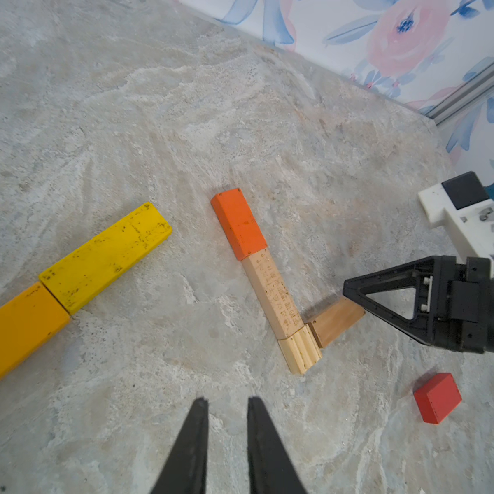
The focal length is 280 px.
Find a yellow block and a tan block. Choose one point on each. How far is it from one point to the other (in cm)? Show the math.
Yellow block: at (77, 278), depth ≈ 17.8 cm
Tan block: at (261, 268), depth ≈ 24.8 cm
Gap in the image plane ≈ 12.6 cm
Depth gap = 24.8 − 17.8 = 7.0 cm
Total distance = √(gap in the image plane² + depth gap²) = √(12.6² + 7.0²) = 14.4 cm
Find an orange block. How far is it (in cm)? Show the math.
Pixel: (231, 206)
Edge pixels: (223, 192), (253, 253)
Apparent span = √((253 − 223)² + (253 − 192)²) = 68 px
Physical span ≈ 5.9 cm
Distance = focal length × physical span ÷ apparent span = 280 × 5.9 ÷ 68 = 24.3 cm
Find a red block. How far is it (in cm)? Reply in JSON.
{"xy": [436, 397], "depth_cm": 30.2}
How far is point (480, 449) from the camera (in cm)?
33.2
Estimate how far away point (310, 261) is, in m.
0.299
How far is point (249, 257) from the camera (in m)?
0.247
